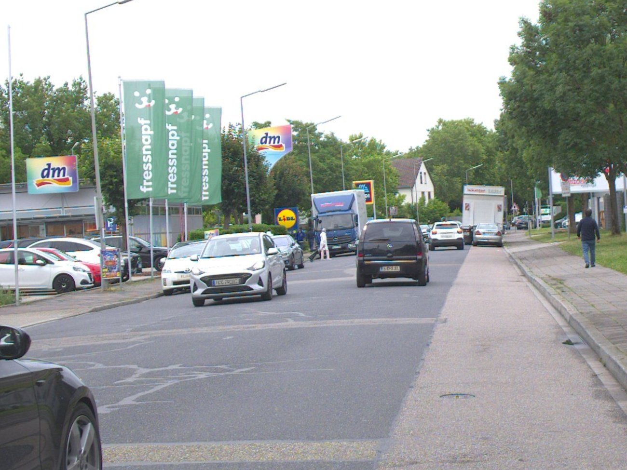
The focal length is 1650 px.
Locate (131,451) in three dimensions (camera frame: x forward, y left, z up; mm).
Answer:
(11104, 1218, -1440)

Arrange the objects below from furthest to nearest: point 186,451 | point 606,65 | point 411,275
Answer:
point 606,65, point 411,275, point 186,451

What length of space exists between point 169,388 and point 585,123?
4808cm

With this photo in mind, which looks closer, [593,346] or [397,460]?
[397,460]

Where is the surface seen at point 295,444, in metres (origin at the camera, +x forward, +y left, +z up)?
(11.21, 0.12, -1.41)

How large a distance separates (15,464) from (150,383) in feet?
29.9

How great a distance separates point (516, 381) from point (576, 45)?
4700cm

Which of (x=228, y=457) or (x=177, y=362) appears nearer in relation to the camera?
(x=228, y=457)

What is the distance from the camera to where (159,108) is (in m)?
56.2

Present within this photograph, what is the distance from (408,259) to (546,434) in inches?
1049

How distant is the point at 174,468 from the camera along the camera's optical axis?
1025cm

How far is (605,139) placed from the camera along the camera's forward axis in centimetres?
6465

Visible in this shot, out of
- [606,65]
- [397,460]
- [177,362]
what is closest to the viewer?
[397,460]

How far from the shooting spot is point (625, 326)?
2066 cm

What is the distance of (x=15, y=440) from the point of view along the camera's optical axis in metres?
7.24

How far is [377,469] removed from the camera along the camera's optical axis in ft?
32.9

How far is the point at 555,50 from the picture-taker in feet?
207

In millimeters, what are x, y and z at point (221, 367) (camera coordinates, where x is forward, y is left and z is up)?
(17731, 984, -1406)

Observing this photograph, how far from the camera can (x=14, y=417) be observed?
7.27m

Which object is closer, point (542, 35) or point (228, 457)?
point (228, 457)

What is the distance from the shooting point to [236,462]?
34.5 ft

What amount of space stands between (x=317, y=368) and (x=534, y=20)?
158ft

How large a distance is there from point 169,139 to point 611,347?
128ft
